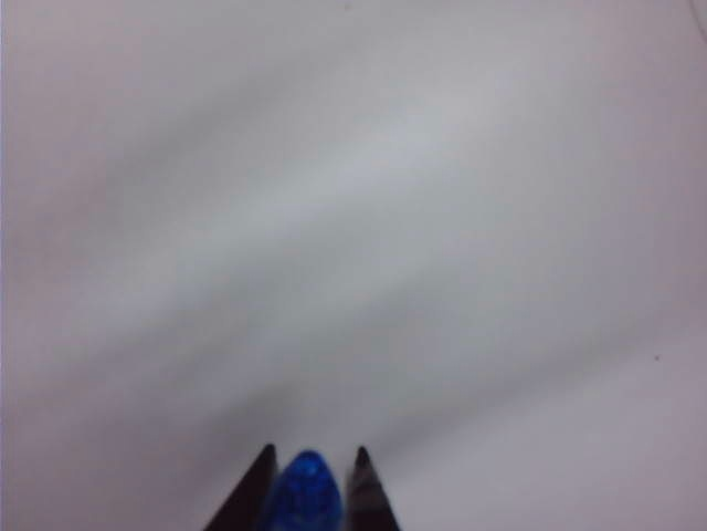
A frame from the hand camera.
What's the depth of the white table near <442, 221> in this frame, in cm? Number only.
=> 13.7
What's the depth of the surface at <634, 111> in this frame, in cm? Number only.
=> 13.6
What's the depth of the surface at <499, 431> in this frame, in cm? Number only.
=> 15.7
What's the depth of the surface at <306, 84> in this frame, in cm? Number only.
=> 12.3
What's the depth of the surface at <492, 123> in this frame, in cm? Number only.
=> 13.2
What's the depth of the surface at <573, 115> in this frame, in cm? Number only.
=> 13.4
